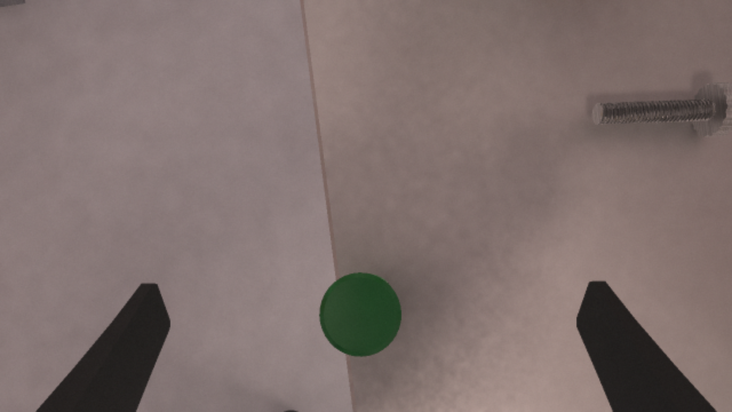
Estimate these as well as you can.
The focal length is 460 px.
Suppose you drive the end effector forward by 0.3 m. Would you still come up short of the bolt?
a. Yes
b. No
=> b
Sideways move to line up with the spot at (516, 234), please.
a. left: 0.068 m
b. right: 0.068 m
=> b
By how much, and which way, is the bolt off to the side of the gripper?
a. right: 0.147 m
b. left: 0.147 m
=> a
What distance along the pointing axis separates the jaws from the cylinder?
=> 0.010 m.
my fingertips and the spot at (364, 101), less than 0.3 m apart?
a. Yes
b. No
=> a
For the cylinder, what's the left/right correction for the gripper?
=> Left: 0.003 m.
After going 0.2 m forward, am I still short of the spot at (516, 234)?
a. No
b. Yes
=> a
